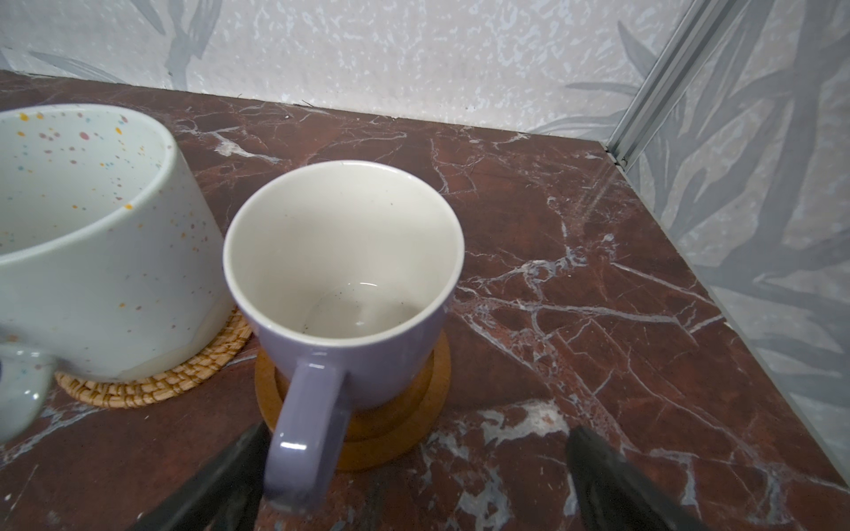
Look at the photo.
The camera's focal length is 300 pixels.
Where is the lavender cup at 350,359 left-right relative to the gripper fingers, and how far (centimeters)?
1.8 cm to the left.
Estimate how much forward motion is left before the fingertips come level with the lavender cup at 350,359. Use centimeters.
1.0 cm.
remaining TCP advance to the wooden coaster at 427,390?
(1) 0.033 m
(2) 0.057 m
2
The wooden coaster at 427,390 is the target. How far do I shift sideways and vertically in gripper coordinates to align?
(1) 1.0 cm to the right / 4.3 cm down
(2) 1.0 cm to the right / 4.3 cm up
1
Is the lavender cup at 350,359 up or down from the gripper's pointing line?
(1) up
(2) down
1
